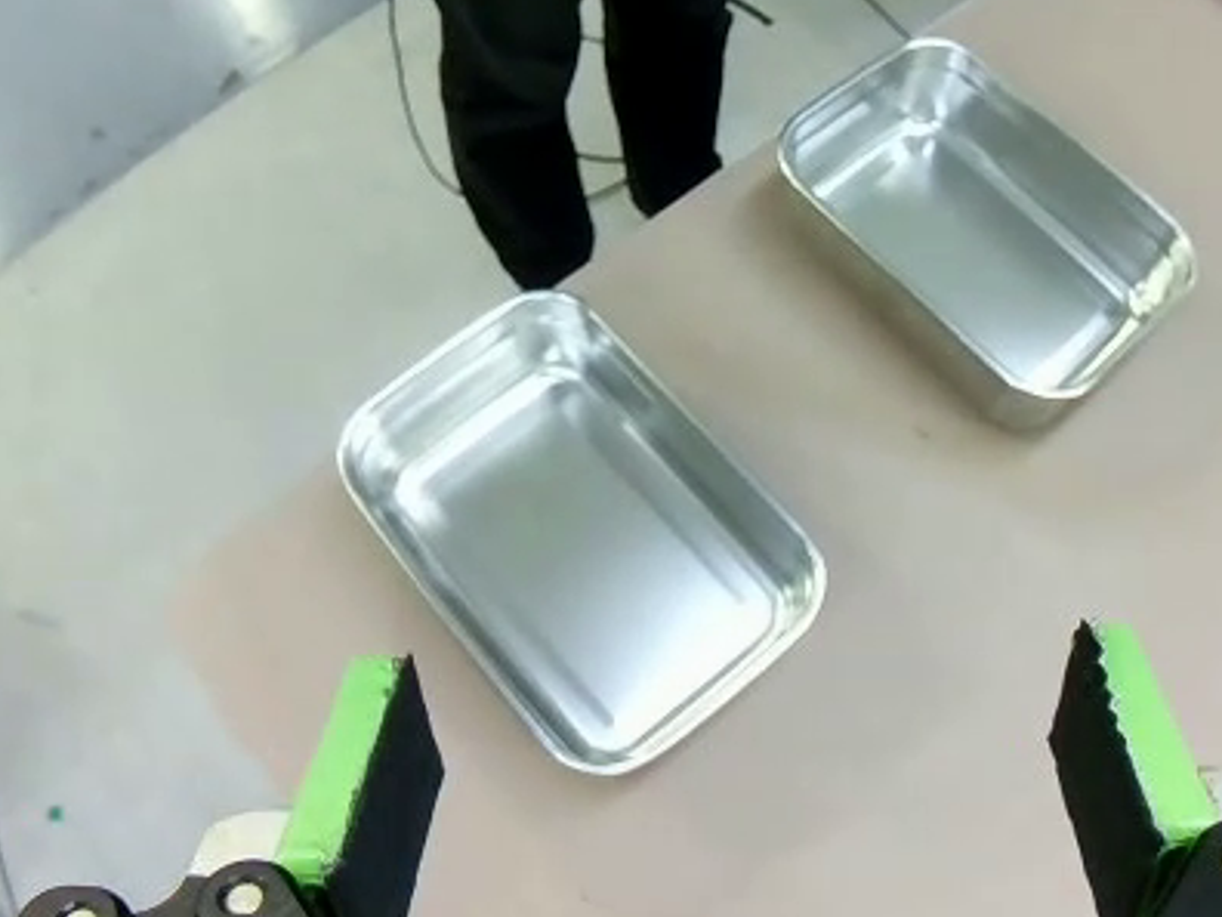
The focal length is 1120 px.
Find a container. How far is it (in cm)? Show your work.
Pixel: (1022, 263)
Opposite edges: (847, 83), (1122, 358)
Apparent span = √((1122 − 847)² + (358 − 83)²) = 389 px
Physical span ≈ 18.8 cm
Depth = focal length × physical span ÷ apparent span = 1120 × 18.8 ÷ 389 = 54.1 cm
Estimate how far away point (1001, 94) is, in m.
0.529
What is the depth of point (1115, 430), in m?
0.500
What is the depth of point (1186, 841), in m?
0.091
